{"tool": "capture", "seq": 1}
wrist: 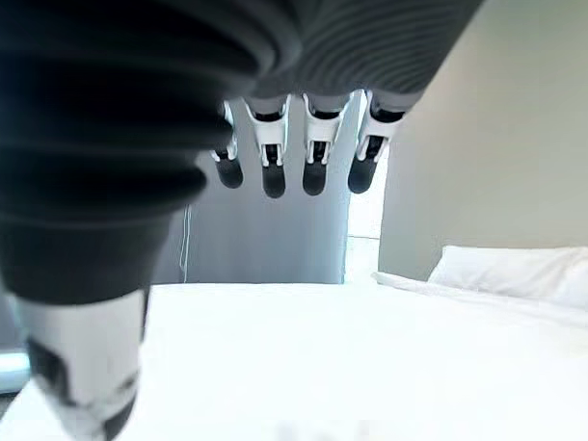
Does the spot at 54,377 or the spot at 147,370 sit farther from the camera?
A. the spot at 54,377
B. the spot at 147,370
B
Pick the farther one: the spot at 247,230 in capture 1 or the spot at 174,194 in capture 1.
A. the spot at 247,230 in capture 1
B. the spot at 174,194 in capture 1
A
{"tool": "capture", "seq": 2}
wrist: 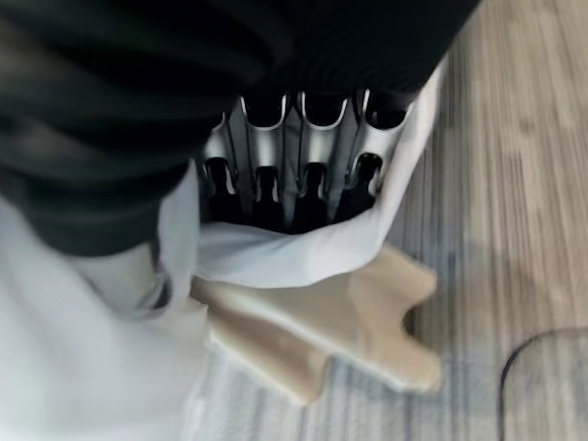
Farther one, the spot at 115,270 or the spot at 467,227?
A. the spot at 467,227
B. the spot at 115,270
A
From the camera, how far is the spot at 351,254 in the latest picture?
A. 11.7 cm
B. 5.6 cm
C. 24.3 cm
A
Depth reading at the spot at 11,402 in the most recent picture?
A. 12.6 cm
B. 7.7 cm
B
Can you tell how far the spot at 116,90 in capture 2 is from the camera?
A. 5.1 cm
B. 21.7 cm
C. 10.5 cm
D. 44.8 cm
A
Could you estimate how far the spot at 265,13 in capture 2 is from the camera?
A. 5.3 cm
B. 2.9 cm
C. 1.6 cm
A
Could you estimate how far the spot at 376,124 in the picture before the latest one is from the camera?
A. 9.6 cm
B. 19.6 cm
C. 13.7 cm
C
